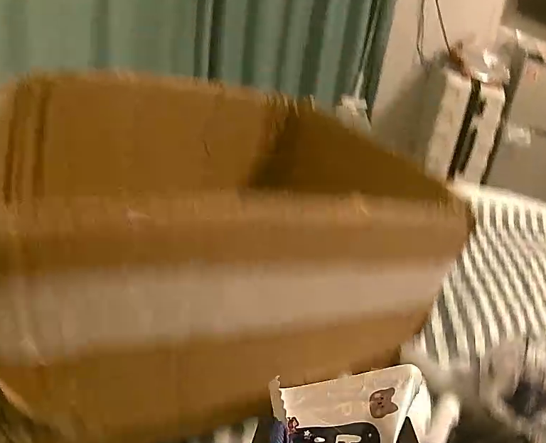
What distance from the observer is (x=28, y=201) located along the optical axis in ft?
1.024

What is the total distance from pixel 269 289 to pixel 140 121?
0.224 metres

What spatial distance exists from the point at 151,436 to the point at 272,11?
2101 millimetres

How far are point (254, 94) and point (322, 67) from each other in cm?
180.6

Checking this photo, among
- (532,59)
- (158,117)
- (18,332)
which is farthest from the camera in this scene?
(532,59)

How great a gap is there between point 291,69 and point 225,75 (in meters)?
0.331

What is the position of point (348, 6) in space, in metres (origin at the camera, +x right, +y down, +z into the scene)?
(0.313, -1.051, 1.897)

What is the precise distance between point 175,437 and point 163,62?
6.080 feet

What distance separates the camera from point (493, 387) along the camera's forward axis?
256 millimetres

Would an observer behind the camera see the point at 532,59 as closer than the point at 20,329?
No

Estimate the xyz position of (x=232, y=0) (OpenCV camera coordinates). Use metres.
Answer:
(-0.227, -1.093, 1.945)

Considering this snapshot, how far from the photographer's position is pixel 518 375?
250mm

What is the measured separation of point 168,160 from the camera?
0.367 meters

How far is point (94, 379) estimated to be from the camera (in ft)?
0.475

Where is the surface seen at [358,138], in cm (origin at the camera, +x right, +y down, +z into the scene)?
(6.6, -6.8, 34.2)

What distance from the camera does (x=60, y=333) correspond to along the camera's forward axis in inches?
5.02

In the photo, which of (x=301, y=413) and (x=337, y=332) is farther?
(x=337, y=332)

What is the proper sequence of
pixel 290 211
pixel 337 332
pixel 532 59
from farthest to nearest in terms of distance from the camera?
pixel 532 59
pixel 337 332
pixel 290 211

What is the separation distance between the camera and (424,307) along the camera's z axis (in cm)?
26.8

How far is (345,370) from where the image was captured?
249 mm

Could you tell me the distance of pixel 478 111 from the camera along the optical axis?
1570 mm

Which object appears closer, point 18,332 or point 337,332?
point 18,332

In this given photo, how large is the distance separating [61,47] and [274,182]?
0.989 m
